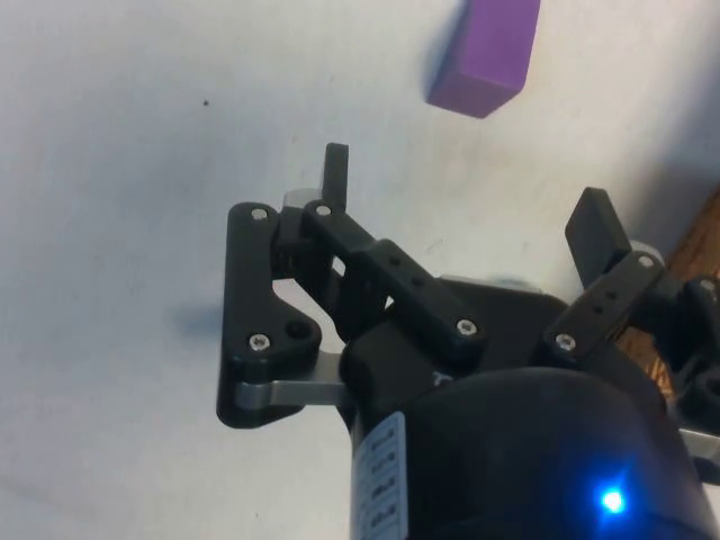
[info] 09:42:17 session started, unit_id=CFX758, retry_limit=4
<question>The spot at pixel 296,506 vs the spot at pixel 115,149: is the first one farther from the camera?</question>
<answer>yes</answer>
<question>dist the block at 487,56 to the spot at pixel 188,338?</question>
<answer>0.240 metres</answer>
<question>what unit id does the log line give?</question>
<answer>the unit id is CFX758.</answer>
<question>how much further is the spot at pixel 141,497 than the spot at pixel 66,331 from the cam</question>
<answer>0.116 metres</answer>
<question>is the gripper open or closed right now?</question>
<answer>the gripper is open.</answer>
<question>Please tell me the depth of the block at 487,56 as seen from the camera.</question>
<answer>0.273 metres</answer>
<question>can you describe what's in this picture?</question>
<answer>a black robot gripper with a glowing blue light reaches over a whitish surface, with a purple block near the top and something brown at the right edge.</answer>
